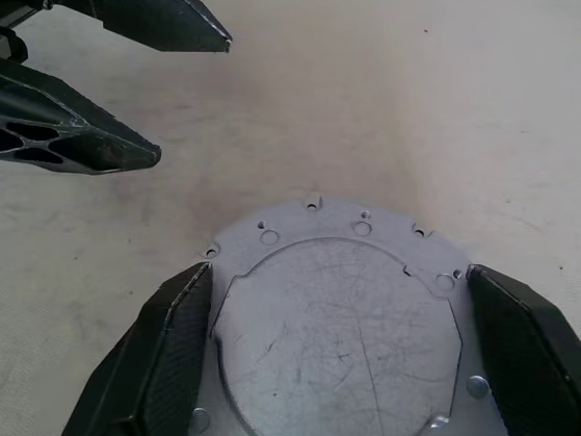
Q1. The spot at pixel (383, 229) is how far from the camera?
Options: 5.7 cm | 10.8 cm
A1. 10.8 cm

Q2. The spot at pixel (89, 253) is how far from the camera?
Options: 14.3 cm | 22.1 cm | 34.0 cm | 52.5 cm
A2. 14.3 cm

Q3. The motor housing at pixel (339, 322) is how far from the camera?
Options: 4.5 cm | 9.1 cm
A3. 9.1 cm

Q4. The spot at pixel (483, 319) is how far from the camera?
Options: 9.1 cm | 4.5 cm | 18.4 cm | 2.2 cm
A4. 9.1 cm

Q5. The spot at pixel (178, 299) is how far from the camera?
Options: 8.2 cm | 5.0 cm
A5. 8.2 cm

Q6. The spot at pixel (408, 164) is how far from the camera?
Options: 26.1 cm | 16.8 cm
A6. 16.8 cm

